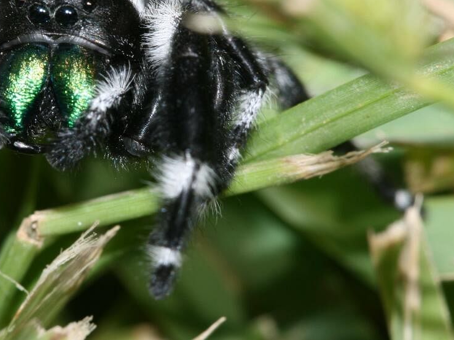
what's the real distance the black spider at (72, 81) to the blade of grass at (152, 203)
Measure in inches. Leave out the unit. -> 0.2
